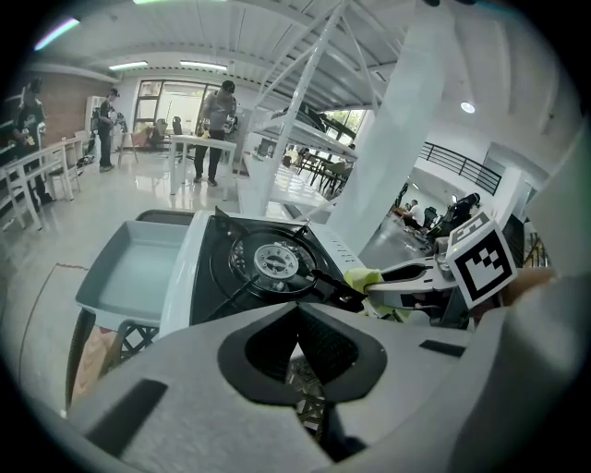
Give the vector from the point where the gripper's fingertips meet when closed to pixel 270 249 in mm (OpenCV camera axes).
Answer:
(-47, -28, 109)

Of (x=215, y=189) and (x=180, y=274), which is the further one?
(x=215, y=189)

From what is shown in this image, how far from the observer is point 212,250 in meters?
0.173

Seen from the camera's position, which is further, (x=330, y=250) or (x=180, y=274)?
(x=330, y=250)

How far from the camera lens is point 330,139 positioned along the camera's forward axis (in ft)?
2.204

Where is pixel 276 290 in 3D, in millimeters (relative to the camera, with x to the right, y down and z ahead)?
(-22, 69, 163)

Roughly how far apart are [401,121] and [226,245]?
34.92 inches

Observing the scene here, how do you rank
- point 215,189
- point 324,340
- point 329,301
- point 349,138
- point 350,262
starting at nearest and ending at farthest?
point 324,340, point 329,301, point 350,262, point 215,189, point 349,138

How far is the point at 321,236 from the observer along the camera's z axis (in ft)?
1.006

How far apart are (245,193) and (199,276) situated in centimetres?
194.8

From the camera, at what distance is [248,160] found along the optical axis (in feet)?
5.022

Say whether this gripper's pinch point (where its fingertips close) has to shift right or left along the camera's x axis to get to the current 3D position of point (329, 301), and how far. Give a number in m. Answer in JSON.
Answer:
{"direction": "right", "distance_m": 0.039}

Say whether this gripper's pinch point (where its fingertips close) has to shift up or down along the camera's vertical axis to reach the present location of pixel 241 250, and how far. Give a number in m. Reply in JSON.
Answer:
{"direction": "up", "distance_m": 0.029}

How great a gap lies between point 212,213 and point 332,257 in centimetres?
24.3

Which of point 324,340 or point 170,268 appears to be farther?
point 170,268

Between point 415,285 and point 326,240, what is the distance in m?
0.191

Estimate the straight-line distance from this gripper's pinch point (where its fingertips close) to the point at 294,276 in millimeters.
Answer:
83

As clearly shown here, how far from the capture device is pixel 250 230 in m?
0.230

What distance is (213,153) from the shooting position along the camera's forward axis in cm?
185.4

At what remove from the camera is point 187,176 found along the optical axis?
6.709 ft

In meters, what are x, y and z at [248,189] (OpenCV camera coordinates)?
(-0.708, -0.682, 2.039)

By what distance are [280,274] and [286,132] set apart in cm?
61.6

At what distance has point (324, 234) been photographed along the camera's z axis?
12.68 inches

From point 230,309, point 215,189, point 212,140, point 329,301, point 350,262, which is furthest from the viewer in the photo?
point 215,189

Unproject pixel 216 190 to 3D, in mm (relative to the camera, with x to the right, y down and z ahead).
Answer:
(-1206, -668, 1938)

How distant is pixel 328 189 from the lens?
11.659 ft

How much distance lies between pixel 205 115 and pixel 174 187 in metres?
1.152
